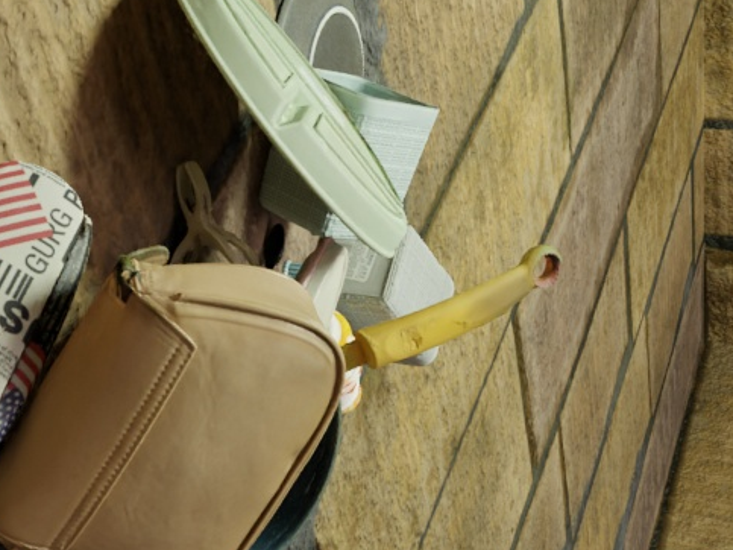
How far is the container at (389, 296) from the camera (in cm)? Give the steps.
Edge pixels: (409, 227), (409, 364)
Actual span ≈ 11.7 cm
Span in the image = 364 − 227 = 137 px
Focal length ≈ 1390 px
Distance = focal length × actual span / span in the image = 1390 × 11.7 / 137 = 118.7 cm
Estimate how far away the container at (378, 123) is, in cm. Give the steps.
Edge pixels: (374, 82), (312, 233)
Actual span ≈ 12.3 cm
Span in the image = √((374 − 312)² + (233 − 82)²) = 163 px
Distance = focal length × actual span / span in the image = 1390 × 12.3 / 163 = 104.9 cm
